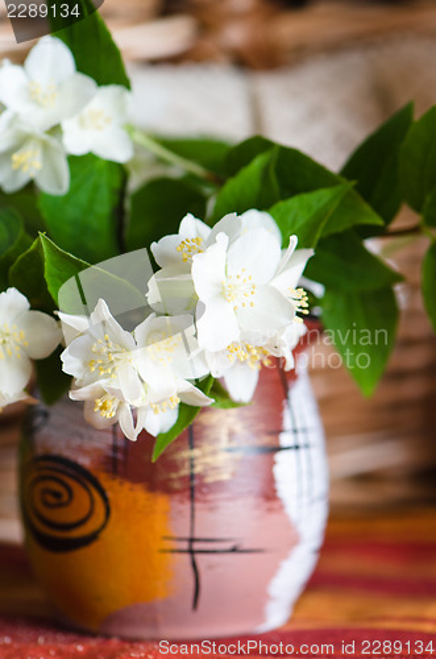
- I'd like the distance from the camera to the ceramic vase. Use a full sentence.
- From the viewpoint of this photo, the ceramic vase is 42.4 centimetres away.
- whether the spot at pixel 65,203 is farther from the viewer than the spot at pixel 84,355
- yep
- distance camera the green leaf located at 302,181
Use a full sentence.
- The picture puts the green leaf located at 302,181 at a depth of 42.9 centimetres.
- The green leaf located at 302,181 to the ceramic vase located at 177,515, how far? Use a full sentence.
- The 3D distance between the green leaf located at 302,181 and the ceramic vase located at 177,515 comes to 13.0 centimetres.
- Estimate how far from the lens the spot at pixel 107,63 is. Use a full sentence.
- Relative to the camera, the spot at pixel 107,63 sits at a depth of 42.1 centimetres.
- what's the real distance the spot at pixel 269,419 to the spot at pixel 107,63
Use a full sentence.
- The Euclidean distance from the spot at pixel 269,419 to the spot at pixel 107,63 measures 14.3 centimetres.
